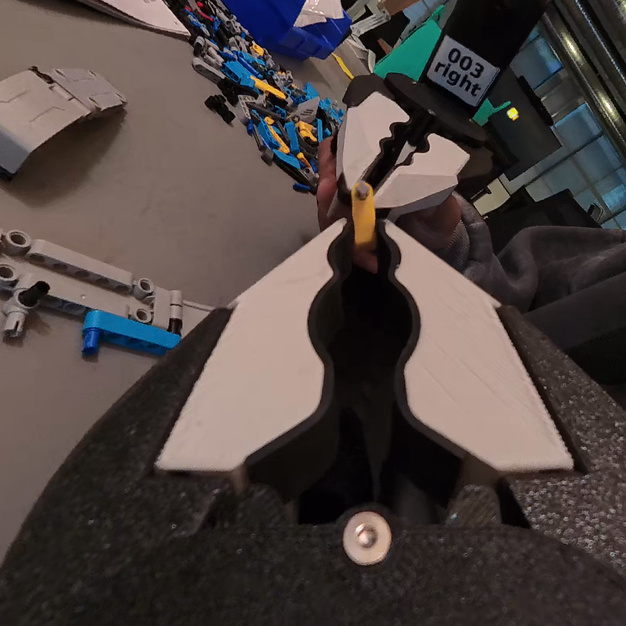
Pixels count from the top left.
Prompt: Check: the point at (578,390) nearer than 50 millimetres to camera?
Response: no

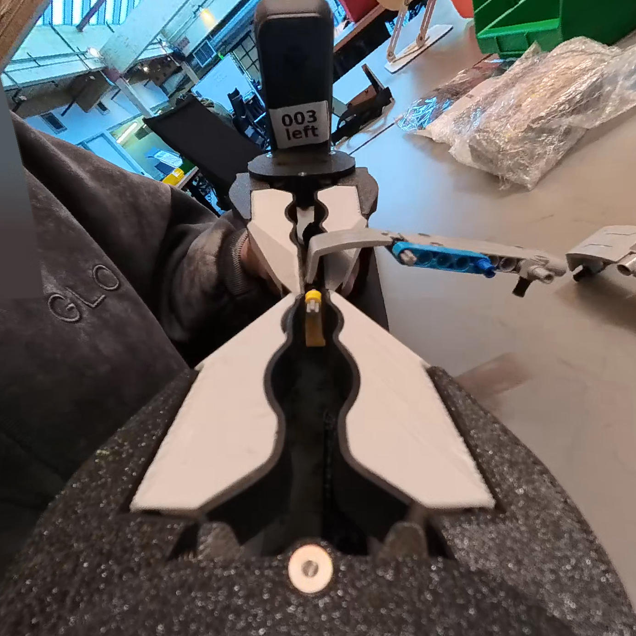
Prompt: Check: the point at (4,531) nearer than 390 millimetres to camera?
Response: yes

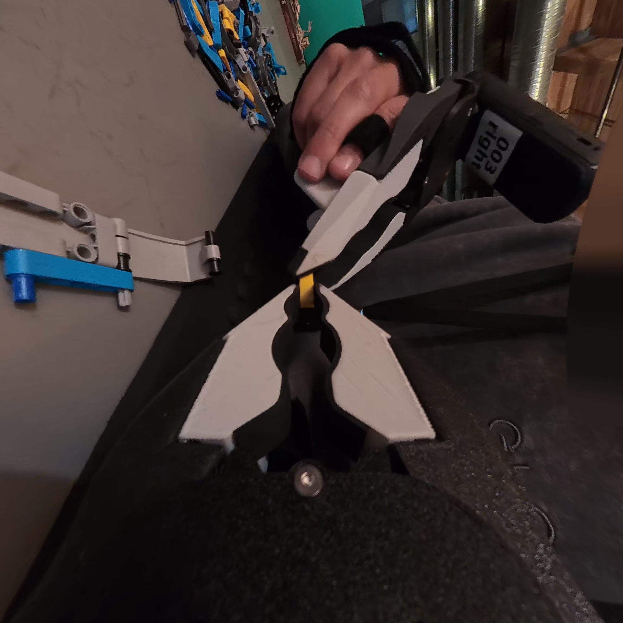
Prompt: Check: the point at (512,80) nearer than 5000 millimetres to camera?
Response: yes

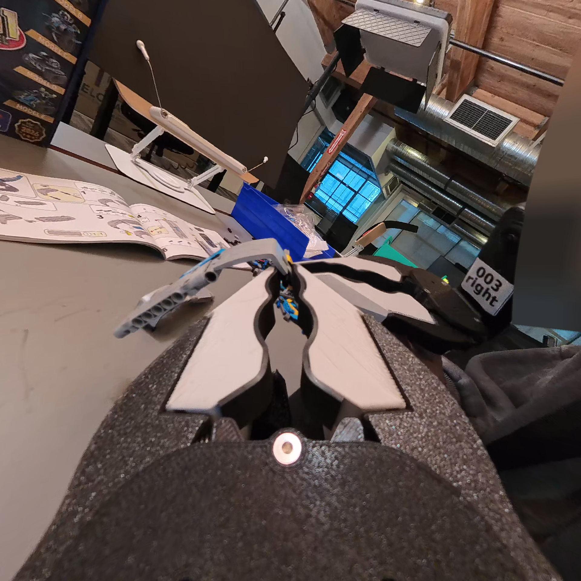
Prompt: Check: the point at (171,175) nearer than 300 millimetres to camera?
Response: no

